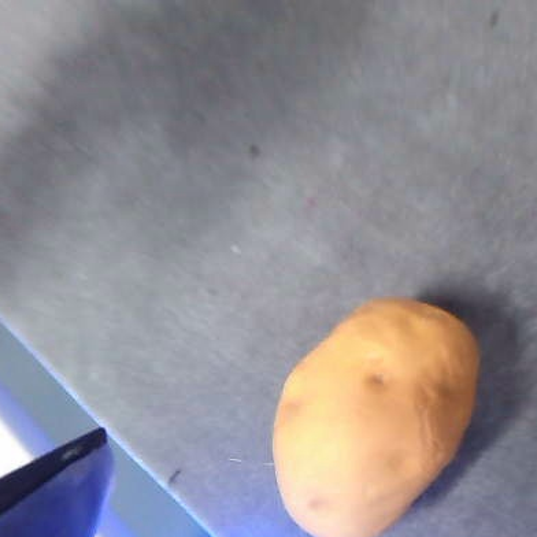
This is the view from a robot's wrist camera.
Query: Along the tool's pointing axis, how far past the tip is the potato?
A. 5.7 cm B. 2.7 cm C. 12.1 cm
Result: A. 5.7 cm
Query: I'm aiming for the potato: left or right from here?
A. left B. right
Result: B. right
